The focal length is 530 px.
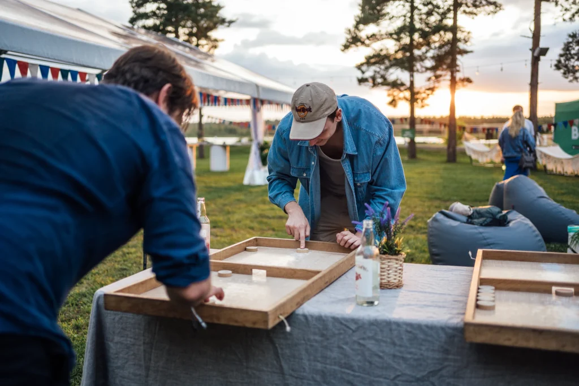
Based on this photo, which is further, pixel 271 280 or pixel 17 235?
pixel 271 280

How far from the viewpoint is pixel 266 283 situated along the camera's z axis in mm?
1954

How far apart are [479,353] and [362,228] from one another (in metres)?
0.55

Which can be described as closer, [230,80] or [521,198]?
[521,198]

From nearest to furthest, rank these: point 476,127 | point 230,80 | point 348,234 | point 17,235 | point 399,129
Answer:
point 17,235
point 348,234
point 230,80
point 476,127
point 399,129

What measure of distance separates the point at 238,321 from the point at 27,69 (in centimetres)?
518

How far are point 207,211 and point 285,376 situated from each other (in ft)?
25.3

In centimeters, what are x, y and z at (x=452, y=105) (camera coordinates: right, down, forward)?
(671, -358, 2181)

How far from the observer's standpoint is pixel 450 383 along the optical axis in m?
1.55

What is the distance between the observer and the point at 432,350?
1.56m

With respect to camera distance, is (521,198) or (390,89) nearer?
(521,198)

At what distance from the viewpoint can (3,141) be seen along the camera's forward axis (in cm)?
111

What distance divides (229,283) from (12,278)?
97cm

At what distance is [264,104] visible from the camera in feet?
47.9

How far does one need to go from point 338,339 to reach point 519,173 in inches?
319

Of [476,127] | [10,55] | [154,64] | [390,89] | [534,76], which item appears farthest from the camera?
[476,127]

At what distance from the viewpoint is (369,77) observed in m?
23.7

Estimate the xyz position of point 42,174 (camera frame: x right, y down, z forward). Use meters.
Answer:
(-0.50, -0.04, 1.08)

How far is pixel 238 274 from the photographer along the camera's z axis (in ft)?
6.84

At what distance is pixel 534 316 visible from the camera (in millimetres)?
1548

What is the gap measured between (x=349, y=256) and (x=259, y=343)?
683 mm

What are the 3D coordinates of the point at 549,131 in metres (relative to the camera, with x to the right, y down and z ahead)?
(12.95, -3.07, 26.42)

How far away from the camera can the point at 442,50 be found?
71.2ft
